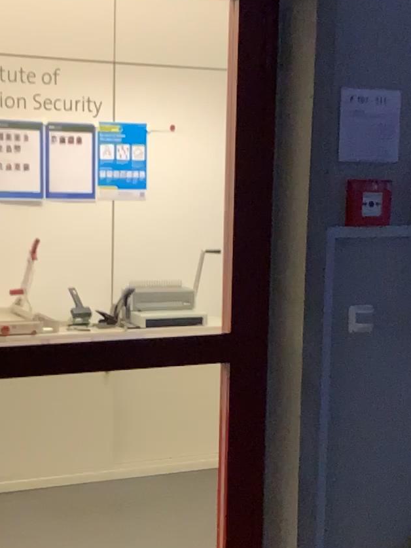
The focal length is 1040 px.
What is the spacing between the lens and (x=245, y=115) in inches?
118

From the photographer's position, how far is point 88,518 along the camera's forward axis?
4678 millimetres

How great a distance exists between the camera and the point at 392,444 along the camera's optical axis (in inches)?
129

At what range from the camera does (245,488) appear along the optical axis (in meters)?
3.13

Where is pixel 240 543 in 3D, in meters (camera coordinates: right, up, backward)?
(0.11, -0.82, -3.15)

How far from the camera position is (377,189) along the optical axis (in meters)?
3.14

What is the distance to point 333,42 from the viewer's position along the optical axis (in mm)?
3014

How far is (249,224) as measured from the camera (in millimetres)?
3036

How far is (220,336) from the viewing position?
3104 millimetres

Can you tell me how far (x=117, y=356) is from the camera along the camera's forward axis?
2999 mm
